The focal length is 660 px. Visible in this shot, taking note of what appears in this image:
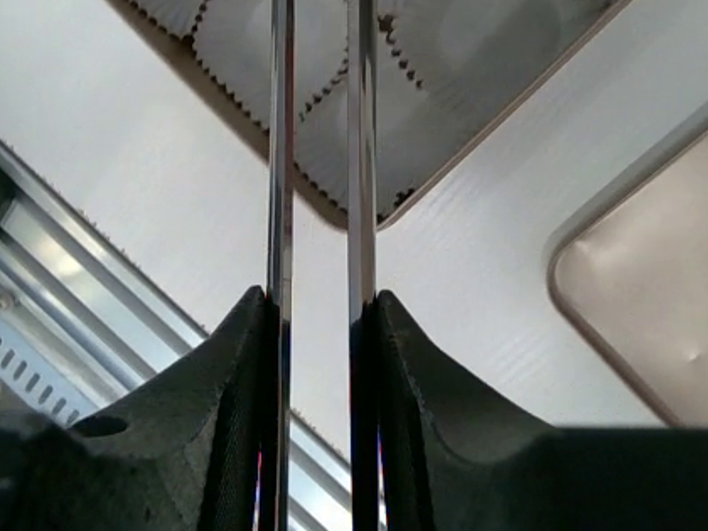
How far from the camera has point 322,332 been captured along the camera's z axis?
0.342 metres

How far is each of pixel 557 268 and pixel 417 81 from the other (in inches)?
4.22

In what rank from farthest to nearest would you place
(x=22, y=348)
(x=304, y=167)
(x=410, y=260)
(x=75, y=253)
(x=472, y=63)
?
(x=22, y=348), (x=75, y=253), (x=410, y=260), (x=304, y=167), (x=472, y=63)

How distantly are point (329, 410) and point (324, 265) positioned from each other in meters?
0.082

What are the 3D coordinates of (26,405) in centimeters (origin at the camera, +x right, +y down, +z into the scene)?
(-20.7, 8.8, 41.4)

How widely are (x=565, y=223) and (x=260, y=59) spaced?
151 mm

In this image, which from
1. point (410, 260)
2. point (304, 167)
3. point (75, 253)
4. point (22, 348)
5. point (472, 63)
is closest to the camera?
point (472, 63)

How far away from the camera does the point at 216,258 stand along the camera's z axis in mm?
343

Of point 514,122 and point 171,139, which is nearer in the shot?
point 514,122

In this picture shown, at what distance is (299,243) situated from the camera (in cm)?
32.8

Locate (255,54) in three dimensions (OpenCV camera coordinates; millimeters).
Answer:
(-42, -90, 277)

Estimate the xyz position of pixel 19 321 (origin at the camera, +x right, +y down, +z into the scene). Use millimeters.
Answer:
(-202, 33, 393)

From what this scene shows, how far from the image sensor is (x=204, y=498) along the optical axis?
2.83 inches

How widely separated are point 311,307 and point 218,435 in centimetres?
25.9

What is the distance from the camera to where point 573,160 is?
28.2 cm

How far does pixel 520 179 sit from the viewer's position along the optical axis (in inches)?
11.44

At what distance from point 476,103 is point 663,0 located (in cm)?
8.5

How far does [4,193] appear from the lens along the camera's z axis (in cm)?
35.7

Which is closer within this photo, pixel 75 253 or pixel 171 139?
pixel 171 139

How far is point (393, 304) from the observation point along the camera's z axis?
13.7cm

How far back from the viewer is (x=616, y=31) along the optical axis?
26.2 cm

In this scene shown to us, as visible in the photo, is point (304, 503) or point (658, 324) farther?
point (304, 503)

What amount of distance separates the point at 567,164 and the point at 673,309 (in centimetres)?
7.9
